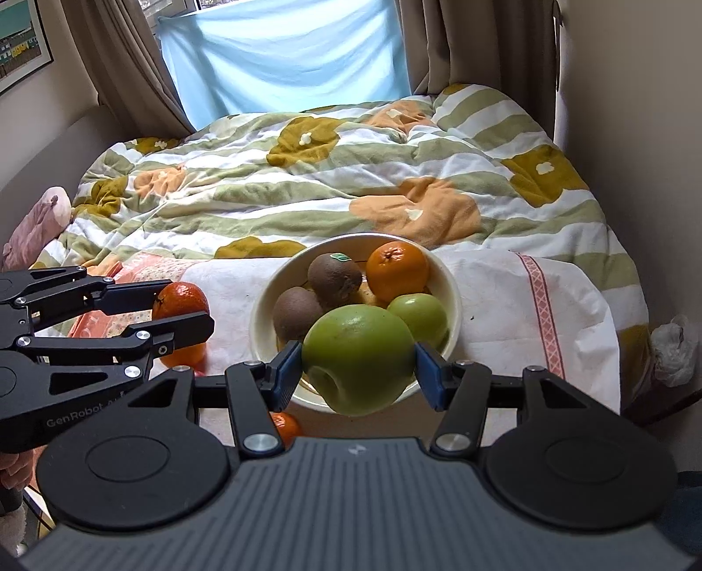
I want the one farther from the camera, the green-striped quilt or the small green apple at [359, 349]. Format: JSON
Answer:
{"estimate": "green-striped quilt"}
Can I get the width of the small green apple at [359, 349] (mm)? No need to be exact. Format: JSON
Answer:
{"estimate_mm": 45}
